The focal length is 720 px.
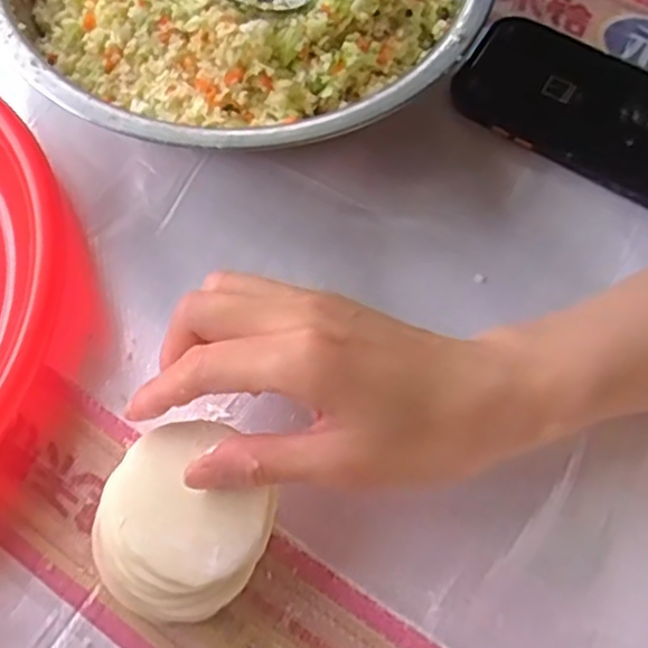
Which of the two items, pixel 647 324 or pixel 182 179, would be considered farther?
pixel 182 179

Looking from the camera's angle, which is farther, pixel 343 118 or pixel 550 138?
pixel 550 138

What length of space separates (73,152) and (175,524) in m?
0.22

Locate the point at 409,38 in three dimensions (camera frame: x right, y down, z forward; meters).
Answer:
(0.044, -0.147, 0.364)

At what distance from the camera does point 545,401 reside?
301 mm

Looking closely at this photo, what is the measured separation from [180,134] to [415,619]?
0.23m

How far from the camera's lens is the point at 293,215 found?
15.37 inches

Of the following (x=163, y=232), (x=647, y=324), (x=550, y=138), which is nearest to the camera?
(x=647, y=324)

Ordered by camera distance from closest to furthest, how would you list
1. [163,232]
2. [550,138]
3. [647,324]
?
1. [647,324]
2. [163,232]
3. [550,138]

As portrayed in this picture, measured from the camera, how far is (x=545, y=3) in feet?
1.53

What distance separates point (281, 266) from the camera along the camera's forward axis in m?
0.38

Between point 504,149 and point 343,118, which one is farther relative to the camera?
point 504,149

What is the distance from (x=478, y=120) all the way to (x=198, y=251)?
7.16 inches

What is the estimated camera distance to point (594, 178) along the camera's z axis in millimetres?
420

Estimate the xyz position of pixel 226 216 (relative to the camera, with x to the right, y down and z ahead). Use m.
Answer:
(-0.053, -0.059, 0.387)

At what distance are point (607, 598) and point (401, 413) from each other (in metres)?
0.14

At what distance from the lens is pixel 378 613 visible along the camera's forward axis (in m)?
0.34

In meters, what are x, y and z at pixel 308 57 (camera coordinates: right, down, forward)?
(-0.007, -0.133, 0.347)

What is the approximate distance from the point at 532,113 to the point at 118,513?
1.017ft

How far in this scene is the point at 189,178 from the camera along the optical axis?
0.39 metres

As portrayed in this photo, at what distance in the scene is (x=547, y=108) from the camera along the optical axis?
426mm

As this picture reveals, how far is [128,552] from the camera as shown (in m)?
0.29

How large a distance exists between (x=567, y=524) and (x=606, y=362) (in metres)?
0.08
